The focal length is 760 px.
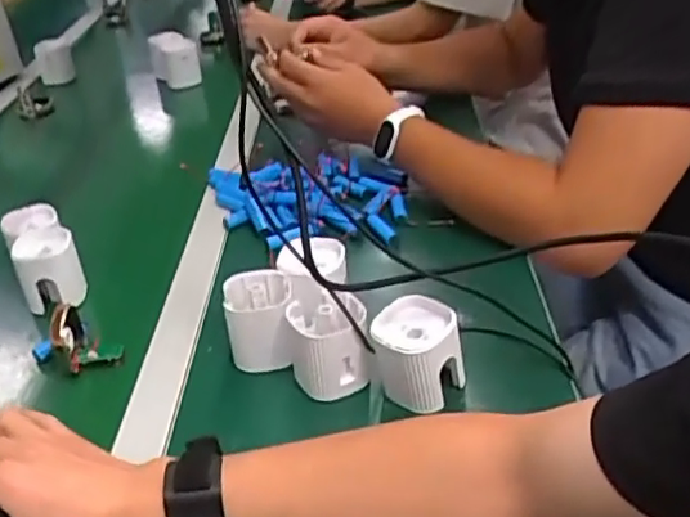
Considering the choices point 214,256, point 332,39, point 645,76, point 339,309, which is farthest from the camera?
point 332,39

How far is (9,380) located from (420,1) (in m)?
0.818

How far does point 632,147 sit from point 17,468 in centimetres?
53.8

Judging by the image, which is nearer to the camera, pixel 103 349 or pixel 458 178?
pixel 103 349

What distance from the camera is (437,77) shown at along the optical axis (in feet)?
3.405

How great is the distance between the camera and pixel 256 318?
583 mm

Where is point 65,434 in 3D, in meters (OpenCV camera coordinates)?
(-0.191, 0.120, 0.504)

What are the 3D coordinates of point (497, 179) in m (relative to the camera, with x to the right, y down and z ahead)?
(0.166, -0.087, 0.852)

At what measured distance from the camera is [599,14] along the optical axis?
2.216 feet

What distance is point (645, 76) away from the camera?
65.5cm

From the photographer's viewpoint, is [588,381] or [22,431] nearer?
[22,431]

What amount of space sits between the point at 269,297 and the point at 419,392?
0.138 meters

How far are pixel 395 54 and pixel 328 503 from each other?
65.9cm

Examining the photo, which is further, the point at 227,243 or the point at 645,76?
the point at 227,243

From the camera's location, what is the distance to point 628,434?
1.152 ft

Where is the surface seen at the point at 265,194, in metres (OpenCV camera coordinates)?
(-0.087, -0.070, 0.829)

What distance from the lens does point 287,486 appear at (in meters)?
0.453

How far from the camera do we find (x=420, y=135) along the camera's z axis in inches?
31.95

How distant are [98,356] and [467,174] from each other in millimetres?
440

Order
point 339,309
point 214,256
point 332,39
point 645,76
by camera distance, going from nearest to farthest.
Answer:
point 339,309, point 645,76, point 214,256, point 332,39

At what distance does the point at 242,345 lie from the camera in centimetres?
60.2

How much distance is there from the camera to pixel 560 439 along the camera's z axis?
41.9 centimetres

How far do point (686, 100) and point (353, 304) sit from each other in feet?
1.083
